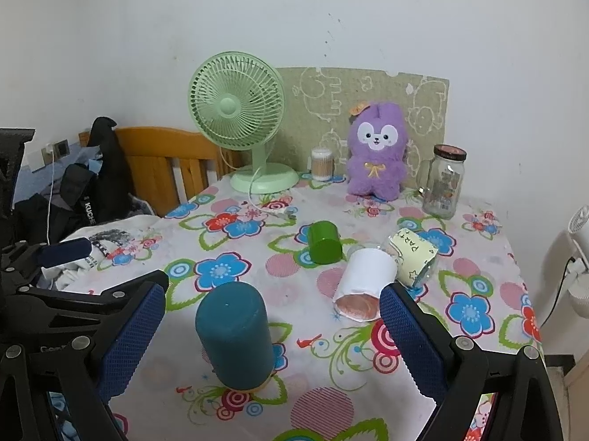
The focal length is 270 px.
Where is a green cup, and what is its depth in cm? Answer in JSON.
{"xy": [325, 241], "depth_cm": 38.3}
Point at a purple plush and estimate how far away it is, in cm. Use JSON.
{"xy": [378, 153], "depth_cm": 54.2}
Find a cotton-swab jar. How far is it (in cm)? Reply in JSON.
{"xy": [321, 164], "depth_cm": 67.0}
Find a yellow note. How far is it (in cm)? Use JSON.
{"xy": [413, 252], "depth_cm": 31.7}
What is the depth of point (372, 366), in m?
0.24
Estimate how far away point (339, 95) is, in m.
0.61
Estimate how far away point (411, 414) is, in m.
0.18
